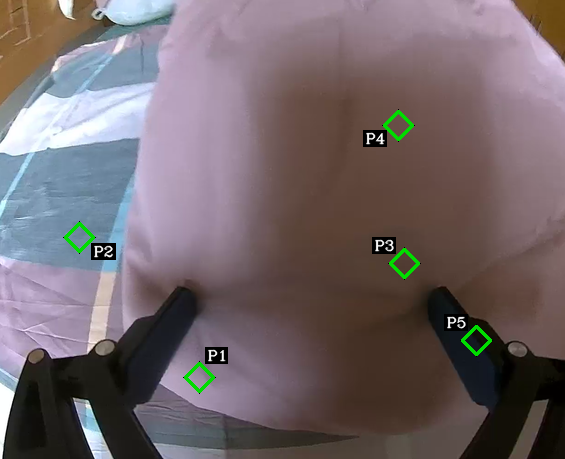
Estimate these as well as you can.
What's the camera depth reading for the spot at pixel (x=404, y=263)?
10.6 cm

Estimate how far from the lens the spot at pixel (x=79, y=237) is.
21.2 cm

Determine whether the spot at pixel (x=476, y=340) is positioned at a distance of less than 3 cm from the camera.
no

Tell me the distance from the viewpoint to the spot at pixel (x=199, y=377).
11.4 cm

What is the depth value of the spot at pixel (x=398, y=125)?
10.6 cm

